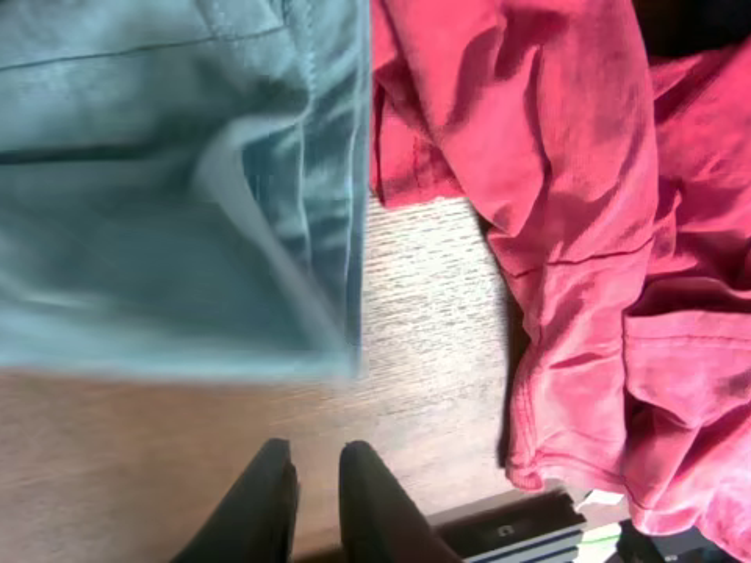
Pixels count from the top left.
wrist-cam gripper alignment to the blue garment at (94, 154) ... 0.067 m to the left; 0.042 m up
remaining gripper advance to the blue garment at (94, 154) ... 0.083 m
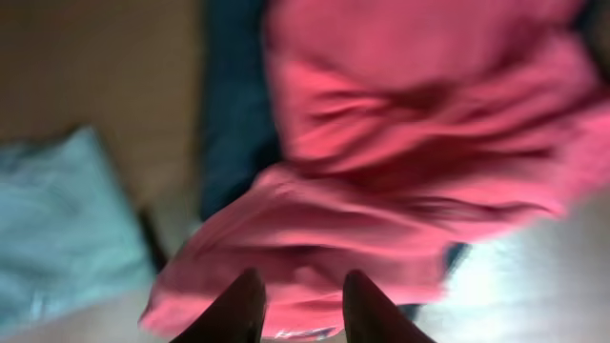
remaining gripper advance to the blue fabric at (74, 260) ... 0.176 m
